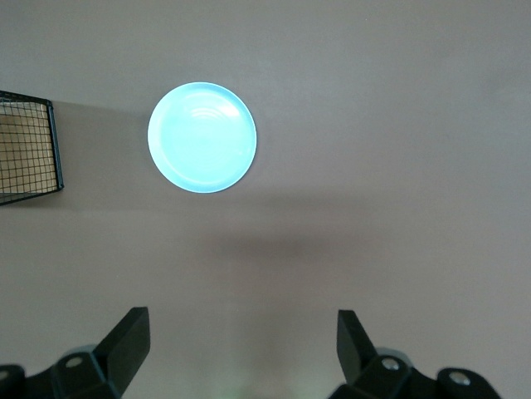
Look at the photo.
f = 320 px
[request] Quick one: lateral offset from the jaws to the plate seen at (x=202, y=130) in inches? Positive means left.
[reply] 3.9
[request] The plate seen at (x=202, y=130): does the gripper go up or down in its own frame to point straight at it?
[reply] up
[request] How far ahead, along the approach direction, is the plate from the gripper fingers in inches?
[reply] 16.3
